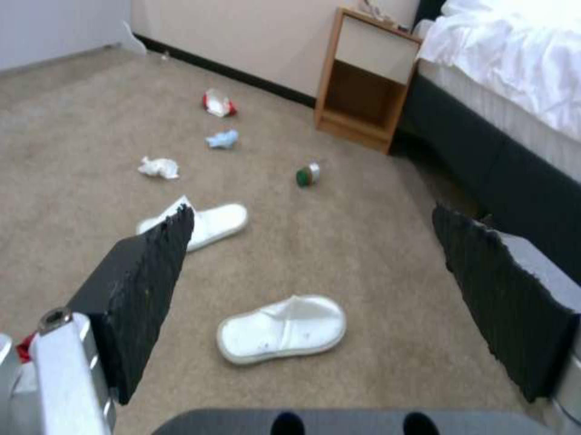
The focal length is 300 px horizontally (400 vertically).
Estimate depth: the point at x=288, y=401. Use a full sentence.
The point at x=288, y=401 sits 49.6 centimetres from the camera.

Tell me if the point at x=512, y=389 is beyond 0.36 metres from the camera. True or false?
True.

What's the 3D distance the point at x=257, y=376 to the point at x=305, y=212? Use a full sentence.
From the point at x=257, y=376 to the point at x=305, y=212 it is 48.7 centimetres.

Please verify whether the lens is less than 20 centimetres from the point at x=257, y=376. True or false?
False.

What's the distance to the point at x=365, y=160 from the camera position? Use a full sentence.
In this image, the depth of the point at x=365, y=160 is roughly 140.4 centimetres.

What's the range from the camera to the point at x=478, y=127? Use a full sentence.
Measured from the camera, the point at x=478, y=127 is 91.5 centimetres away.

